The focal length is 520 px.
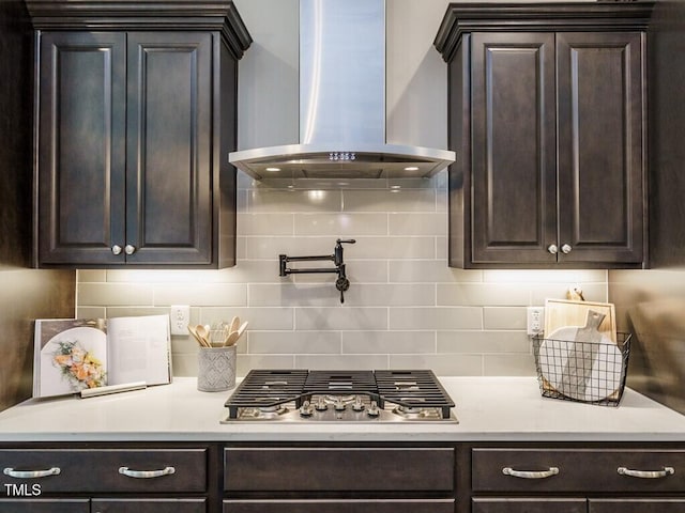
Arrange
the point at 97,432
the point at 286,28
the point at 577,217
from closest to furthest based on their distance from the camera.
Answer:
the point at 97,432
the point at 577,217
the point at 286,28

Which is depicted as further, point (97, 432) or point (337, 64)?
point (337, 64)

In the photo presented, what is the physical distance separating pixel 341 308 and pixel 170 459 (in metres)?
0.94

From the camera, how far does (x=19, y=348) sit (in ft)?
6.06

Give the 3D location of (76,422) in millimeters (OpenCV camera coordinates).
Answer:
(-846, 529, 1647)

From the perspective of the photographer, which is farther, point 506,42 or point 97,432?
point 506,42

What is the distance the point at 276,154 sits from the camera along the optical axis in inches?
67.9

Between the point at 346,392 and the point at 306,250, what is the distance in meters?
0.67

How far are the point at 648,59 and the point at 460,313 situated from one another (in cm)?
120

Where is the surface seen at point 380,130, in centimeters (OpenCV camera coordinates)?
(15, -48, 198)

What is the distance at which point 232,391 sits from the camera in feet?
6.57

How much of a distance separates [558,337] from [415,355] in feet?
1.95

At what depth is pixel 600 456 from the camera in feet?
5.14

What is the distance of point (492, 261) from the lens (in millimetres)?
1926

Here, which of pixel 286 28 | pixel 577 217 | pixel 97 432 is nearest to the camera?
pixel 97 432

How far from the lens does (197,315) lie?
7.38 ft

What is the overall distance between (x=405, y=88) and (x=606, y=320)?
1.25 metres

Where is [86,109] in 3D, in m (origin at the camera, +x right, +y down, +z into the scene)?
(-0.95, -0.55, 1.92)

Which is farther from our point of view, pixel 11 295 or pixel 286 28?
pixel 286 28

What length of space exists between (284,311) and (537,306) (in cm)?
110

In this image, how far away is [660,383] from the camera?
1.86 meters

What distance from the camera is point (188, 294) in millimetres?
2244

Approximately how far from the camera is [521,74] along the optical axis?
75.7 inches
